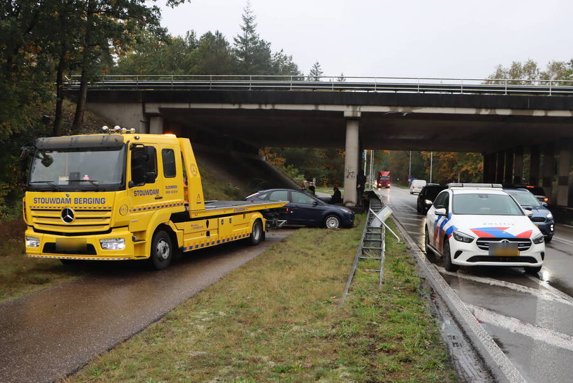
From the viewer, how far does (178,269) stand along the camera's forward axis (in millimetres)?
9496

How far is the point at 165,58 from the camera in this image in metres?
63.9

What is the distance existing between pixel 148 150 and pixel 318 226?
9.10 m

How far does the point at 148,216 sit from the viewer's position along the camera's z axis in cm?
880

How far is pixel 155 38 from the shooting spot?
75.7 ft

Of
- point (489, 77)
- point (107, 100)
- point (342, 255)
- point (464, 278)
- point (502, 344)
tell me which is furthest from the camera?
point (489, 77)

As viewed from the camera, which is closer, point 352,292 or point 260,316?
point 260,316

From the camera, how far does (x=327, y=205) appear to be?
56.2 feet

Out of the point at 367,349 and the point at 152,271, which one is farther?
the point at 152,271

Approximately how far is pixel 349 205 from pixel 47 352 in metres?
20.5

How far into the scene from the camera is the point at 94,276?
29.1 ft

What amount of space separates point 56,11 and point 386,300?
45.6 feet

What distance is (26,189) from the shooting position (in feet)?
28.8

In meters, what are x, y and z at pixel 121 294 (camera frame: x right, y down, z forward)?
(-2.54, 1.59, 7.40)

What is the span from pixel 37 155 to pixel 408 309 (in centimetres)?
713

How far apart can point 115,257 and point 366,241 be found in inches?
247

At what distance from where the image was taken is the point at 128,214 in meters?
8.40

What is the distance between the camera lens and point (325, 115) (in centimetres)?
2571

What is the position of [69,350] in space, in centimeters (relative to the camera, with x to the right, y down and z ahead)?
(-222, 163, 495)

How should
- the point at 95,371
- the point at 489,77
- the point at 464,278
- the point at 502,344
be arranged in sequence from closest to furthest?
1. the point at 95,371
2. the point at 502,344
3. the point at 464,278
4. the point at 489,77

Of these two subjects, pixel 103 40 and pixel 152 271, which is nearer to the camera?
pixel 152 271

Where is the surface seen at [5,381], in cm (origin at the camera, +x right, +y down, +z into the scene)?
(-244, 165, 419)

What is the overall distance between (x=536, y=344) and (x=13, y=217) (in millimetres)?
14079
